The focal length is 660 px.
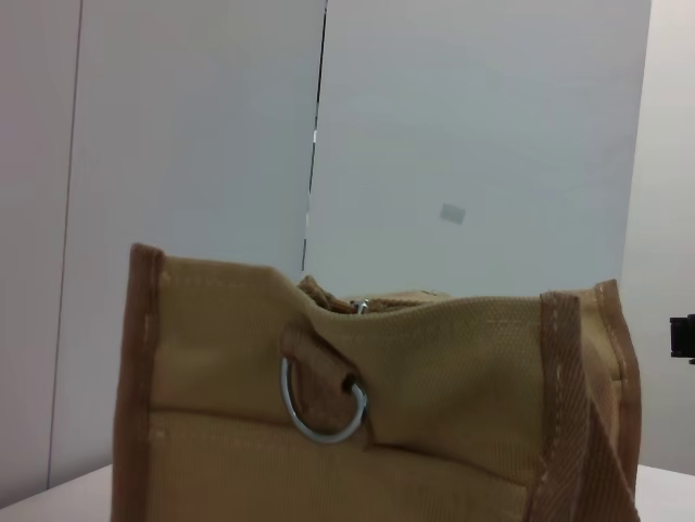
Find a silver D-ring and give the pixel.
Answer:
[323, 409]

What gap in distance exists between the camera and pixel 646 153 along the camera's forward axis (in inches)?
55.35

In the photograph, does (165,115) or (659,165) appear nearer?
(165,115)

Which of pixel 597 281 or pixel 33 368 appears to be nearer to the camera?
pixel 33 368

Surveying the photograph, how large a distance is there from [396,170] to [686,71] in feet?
2.882

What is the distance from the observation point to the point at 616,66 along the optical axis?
74.2cm

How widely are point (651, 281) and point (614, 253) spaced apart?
2.460 feet

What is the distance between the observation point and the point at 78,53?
53.8cm

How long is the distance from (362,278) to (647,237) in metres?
0.835

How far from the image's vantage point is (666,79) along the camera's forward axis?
138.5cm

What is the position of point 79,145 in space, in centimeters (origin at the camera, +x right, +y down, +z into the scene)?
(-21.3, -9.7, 54.6)

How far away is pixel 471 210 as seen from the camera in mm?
801

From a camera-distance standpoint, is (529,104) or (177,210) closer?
(177,210)

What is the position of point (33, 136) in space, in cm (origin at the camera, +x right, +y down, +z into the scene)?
(-23.3, -9.7, 50.7)

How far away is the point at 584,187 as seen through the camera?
756 mm

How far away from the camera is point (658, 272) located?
140.2cm

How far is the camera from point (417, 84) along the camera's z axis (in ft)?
2.701

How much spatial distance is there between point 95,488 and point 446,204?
495 mm
